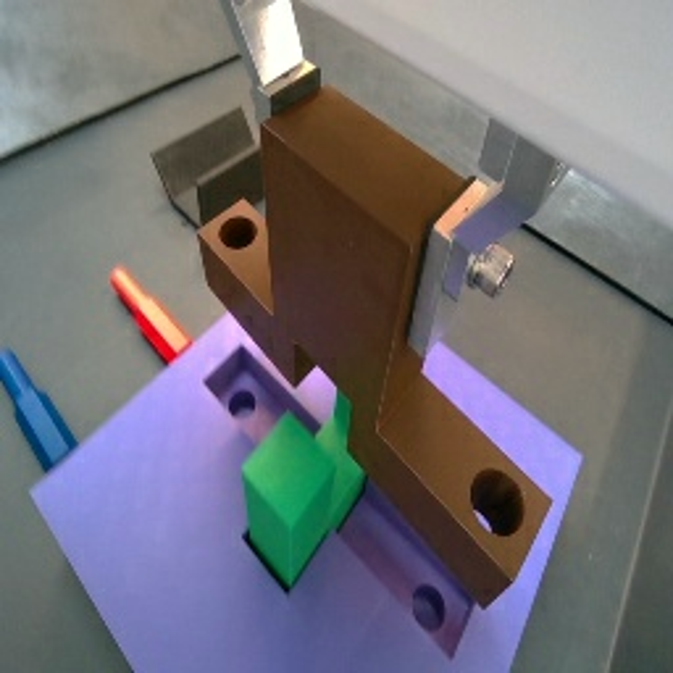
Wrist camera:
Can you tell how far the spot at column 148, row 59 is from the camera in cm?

approximately 55.0cm

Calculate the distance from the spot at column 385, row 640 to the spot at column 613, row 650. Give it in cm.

approximately 16.2cm

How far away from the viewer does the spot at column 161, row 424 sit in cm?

approximately 24.6cm

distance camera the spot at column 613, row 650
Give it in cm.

approximately 25.1cm

